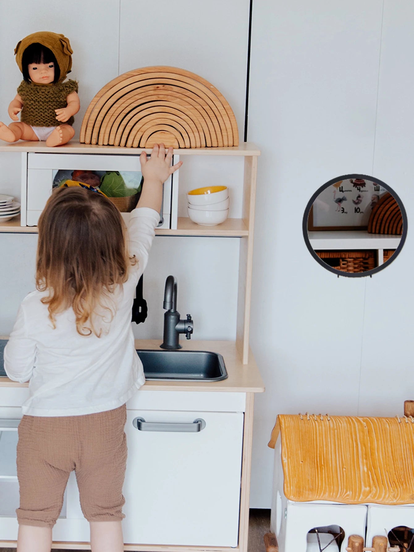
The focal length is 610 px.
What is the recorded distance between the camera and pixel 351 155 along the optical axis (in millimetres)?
2291

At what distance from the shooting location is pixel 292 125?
7.43 ft

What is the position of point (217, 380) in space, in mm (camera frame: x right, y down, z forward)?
(32, 333, 1941)

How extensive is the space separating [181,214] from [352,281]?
716 mm

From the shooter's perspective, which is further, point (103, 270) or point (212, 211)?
point (212, 211)

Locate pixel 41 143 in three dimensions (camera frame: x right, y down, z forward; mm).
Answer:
(-552, -440, 2023)

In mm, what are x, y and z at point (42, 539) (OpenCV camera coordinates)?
(-462, 741, 1706)

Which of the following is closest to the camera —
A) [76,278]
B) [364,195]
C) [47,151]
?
[76,278]

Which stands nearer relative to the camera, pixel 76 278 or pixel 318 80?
pixel 76 278

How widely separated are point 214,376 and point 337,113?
1.07 m

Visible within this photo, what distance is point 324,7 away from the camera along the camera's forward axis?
2195 mm

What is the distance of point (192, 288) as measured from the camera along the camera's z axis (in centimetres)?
236

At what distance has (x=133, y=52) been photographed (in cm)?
219

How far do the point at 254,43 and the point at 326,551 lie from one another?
5.86 feet

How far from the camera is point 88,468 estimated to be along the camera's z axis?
1.73 meters

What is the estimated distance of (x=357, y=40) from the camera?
222 centimetres

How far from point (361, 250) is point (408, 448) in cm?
75

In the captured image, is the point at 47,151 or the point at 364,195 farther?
the point at 364,195

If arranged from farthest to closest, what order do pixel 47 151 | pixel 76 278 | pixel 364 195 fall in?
pixel 364 195 → pixel 47 151 → pixel 76 278

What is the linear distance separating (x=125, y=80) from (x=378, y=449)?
1.49 metres

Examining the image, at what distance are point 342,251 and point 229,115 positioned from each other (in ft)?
2.32

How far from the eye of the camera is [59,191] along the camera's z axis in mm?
1638

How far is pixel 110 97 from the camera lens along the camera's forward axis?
1990 mm
